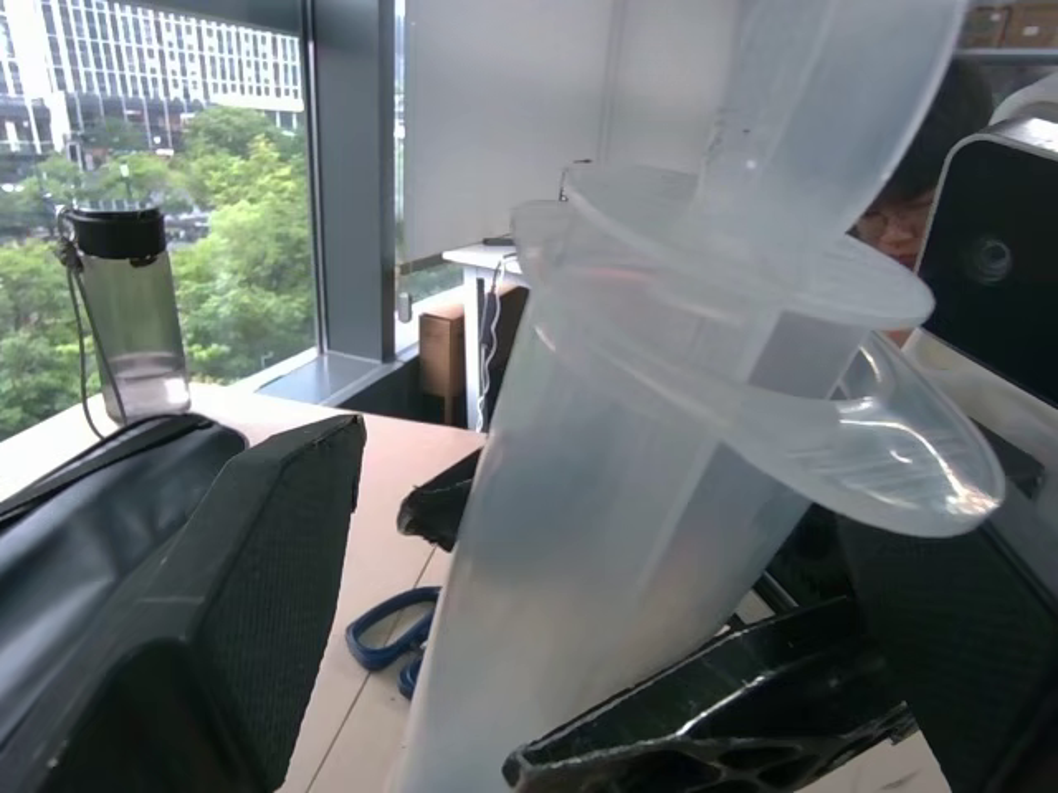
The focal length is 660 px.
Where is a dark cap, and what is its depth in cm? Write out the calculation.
Location: (108, 235)
Edge pixels: (115, 212), (115, 258)
Span in pixels = 258 - 212 = 46 px
Physical span ≈ 3.6 cm
Distance from the camera = focal length * physical span / span in pixels = 660 * 3.6 / 46 = 51.7 cm
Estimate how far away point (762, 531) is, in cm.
8.2
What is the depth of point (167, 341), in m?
0.572
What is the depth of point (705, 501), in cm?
7.6
